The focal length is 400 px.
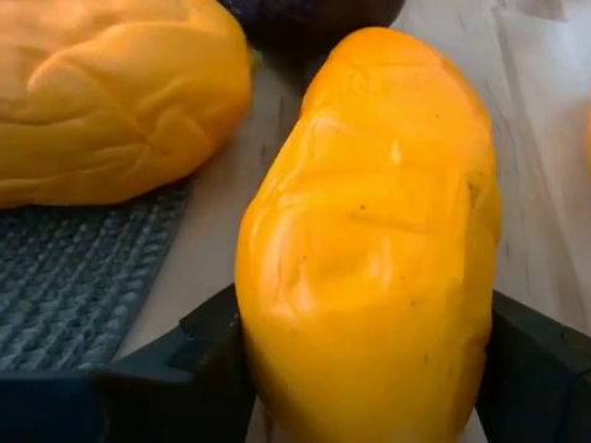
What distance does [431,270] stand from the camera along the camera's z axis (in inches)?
2.60

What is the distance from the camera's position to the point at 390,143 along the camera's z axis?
0.08m

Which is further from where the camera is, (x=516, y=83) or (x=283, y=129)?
(x=516, y=83)

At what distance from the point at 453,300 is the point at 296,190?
1.36 inches

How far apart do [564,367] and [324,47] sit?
105 millimetres

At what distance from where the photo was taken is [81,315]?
10.3 cm

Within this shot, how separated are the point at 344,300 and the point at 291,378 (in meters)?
0.02

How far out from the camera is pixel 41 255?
4.27 inches

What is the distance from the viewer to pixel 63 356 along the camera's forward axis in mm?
97

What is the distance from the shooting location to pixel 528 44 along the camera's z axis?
0.598ft

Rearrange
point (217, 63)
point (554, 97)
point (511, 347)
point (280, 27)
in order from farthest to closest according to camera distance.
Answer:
point (554, 97) > point (280, 27) > point (217, 63) > point (511, 347)

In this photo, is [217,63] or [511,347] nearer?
[511,347]

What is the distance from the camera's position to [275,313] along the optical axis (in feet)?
0.23

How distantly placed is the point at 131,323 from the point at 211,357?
0.152 ft

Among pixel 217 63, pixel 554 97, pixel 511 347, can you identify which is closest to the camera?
pixel 511 347

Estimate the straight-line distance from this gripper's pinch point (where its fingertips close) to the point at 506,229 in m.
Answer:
0.06

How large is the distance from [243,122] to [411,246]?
0.286 ft

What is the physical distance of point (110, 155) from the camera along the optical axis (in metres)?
0.09

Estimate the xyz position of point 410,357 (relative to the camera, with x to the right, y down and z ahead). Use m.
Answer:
(0.019, 0.022, 0.064)

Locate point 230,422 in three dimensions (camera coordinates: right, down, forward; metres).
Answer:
(-0.012, 0.038, 0.075)

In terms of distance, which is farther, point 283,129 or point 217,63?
point 283,129

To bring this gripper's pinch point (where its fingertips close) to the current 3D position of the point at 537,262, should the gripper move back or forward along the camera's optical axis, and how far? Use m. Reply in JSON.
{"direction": "forward", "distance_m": 0.020}

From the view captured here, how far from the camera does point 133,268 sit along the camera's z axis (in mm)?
109

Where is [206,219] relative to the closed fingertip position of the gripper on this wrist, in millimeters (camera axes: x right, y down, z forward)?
(-45, -21, 12)

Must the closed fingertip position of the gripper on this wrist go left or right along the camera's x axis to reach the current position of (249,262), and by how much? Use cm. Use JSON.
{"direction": "left", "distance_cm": 2.8}

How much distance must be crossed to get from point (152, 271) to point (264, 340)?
50mm

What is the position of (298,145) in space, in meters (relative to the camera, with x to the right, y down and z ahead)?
(0.001, -0.016, 0.083)
